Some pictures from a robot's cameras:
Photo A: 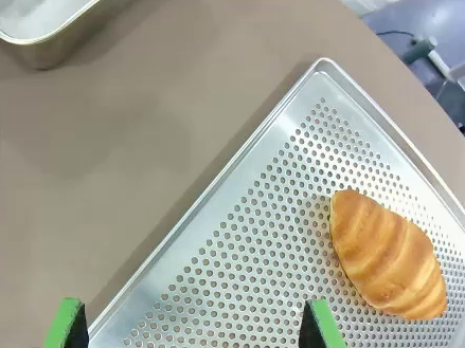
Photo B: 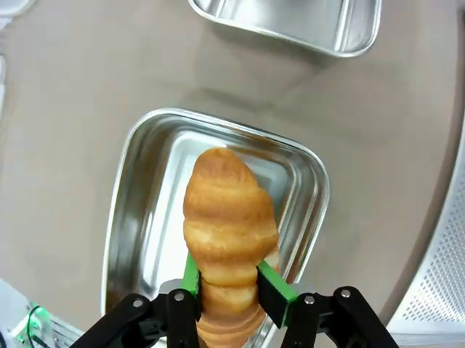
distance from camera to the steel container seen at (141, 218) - 20.2 centimetres
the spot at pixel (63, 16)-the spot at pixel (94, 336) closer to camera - the spot at pixel (94, 336)
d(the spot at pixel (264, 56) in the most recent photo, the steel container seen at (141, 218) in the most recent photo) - 16.0 centimetres
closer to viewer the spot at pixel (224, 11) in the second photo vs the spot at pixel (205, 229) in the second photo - the spot at pixel (205, 229) in the second photo
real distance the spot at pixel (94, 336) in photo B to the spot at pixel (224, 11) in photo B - 22.2 centimetres
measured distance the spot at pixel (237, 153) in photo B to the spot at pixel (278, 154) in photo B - 3.0 centimetres
